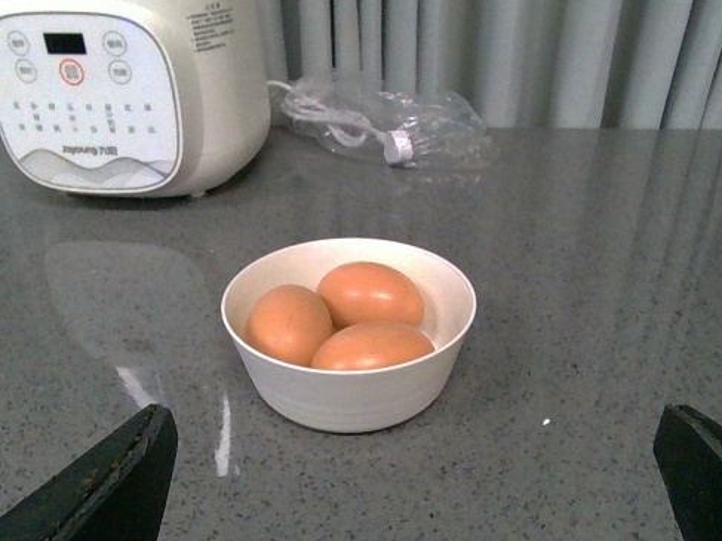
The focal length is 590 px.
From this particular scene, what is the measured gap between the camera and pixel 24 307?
36.4cm

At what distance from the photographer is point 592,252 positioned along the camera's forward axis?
42.1cm

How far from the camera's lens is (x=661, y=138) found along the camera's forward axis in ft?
2.165

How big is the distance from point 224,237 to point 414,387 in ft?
0.807

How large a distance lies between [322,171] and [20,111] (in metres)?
0.258

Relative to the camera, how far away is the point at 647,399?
28.2cm

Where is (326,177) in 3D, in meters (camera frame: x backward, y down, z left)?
(-0.564, -0.088, 0.032)

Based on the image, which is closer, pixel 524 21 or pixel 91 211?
pixel 91 211

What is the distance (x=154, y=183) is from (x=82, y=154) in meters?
0.059

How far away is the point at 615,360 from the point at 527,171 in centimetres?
30.4

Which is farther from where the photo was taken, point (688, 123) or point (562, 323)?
point (688, 123)

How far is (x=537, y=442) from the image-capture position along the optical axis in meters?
0.258

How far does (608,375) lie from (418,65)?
489 mm

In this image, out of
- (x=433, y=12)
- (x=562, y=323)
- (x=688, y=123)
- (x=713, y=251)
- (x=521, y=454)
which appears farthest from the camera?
(x=688, y=123)

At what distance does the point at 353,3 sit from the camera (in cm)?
65.2

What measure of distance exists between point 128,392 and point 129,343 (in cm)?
4.4

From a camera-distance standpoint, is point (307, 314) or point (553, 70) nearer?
point (307, 314)

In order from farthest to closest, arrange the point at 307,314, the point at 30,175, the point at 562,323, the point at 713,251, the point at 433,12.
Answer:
the point at 433,12
the point at 30,175
the point at 713,251
the point at 562,323
the point at 307,314

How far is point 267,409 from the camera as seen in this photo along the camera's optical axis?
0.916 ft

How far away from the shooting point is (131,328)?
341 mm

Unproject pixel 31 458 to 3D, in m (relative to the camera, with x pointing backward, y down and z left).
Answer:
(-0.252, 0.082, 0.144)

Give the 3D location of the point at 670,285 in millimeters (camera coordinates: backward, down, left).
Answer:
(-379, 10, -200)

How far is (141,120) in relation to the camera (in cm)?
44.2
